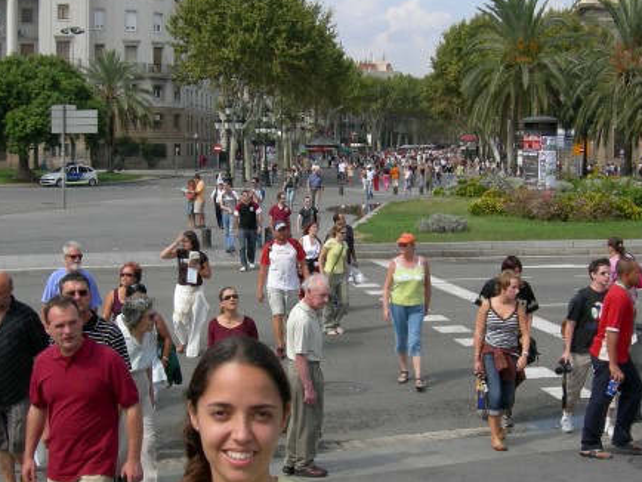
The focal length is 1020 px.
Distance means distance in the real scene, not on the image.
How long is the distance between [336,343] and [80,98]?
5739cm

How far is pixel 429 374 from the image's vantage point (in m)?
12.4

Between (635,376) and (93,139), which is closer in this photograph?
(635,376)

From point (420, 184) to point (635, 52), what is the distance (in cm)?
1488

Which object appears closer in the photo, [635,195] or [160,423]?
[160,423]

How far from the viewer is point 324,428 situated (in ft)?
33.1

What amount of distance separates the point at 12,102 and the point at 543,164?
4076cm

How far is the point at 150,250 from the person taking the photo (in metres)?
25.7

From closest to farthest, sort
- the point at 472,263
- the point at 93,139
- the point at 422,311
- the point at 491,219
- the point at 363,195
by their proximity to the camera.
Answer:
the point at 422,311
the point at 472,263
the point at 491,219
the point at 363,195
the point at 93,139

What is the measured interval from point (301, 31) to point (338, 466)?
58.2 metres

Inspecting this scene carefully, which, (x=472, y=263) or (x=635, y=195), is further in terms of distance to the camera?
(x=635, y=195)

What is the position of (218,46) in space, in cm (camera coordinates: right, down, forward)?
(-648, -1226, 6365)

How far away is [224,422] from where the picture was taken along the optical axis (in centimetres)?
247

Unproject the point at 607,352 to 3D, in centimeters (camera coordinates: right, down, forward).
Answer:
(249, 97, 891)

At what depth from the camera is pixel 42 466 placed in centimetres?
837

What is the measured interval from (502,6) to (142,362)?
41.3 meters

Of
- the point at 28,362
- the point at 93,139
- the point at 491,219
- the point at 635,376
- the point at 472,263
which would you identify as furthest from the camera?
the point at 93,139

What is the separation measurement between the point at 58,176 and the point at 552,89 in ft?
103

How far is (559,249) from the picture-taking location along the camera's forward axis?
26.3 m

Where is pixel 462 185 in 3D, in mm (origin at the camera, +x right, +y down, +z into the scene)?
(6096, -2397, 43951)

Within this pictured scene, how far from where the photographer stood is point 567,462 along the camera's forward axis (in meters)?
8.79

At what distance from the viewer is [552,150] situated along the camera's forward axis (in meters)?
37.4

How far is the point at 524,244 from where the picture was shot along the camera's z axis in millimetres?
26350
